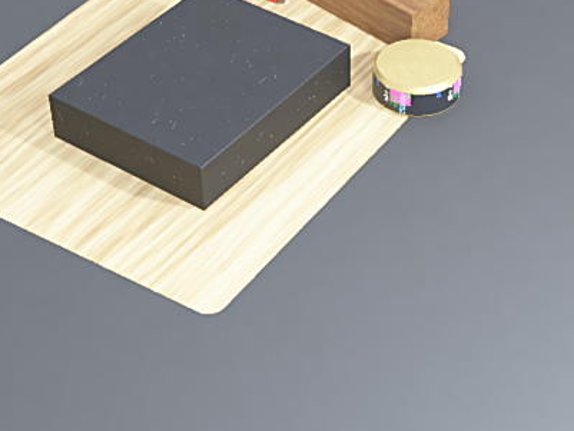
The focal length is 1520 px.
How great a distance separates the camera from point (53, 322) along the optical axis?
1237mm

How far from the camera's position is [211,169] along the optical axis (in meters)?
1.312

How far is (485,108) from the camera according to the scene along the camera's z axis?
1433 mm

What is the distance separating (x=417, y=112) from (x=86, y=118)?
0.305 meters

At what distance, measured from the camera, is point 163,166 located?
4.366 feet

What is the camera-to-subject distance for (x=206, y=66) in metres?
1.406

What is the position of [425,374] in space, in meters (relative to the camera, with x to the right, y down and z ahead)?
(0.109, 0.125, 1.185)

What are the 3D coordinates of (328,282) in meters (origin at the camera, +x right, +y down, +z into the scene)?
(0.035, 0.056, 1.263)

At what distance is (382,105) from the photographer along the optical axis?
1430 millimetres

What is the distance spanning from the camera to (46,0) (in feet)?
5.184

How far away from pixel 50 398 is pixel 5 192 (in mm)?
251

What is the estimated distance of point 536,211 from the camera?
1.324 m
